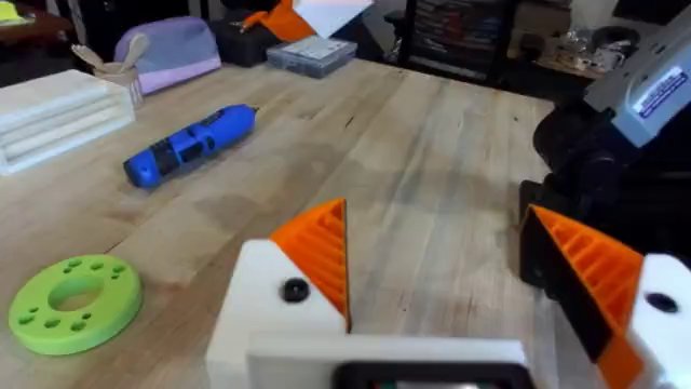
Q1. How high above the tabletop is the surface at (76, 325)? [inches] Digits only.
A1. 0.7

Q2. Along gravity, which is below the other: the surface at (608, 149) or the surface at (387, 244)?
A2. surface at (387, 244)

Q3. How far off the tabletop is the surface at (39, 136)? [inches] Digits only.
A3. 1.0

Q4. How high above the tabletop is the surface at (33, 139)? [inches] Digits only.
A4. 1.0

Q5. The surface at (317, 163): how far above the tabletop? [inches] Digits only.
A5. 0.0

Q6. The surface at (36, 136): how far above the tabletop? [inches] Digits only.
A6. 1.1

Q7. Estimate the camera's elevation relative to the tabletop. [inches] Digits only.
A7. 11.1

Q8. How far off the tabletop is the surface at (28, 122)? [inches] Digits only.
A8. 1.7

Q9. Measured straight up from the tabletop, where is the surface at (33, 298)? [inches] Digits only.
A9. 0.8

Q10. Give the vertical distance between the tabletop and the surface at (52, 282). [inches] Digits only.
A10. 0.8

